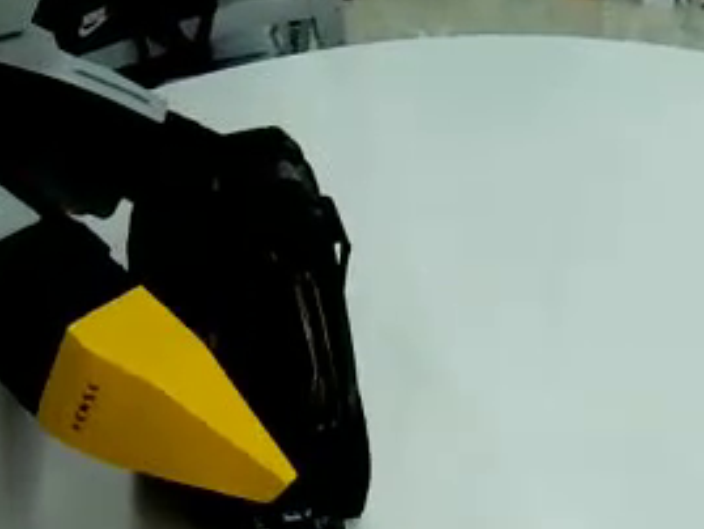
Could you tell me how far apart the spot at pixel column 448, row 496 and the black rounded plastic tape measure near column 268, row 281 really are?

77 mm.

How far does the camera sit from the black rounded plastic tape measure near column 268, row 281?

122 mm.

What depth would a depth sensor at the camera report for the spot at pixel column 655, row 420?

151 mm.

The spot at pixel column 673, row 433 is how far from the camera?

147 mm.

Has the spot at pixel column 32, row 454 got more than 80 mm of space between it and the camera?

Yes.

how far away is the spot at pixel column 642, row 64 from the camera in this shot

429 mm.

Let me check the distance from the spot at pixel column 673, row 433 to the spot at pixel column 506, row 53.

378 mm.

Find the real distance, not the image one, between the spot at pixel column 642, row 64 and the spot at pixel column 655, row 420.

399 mm.

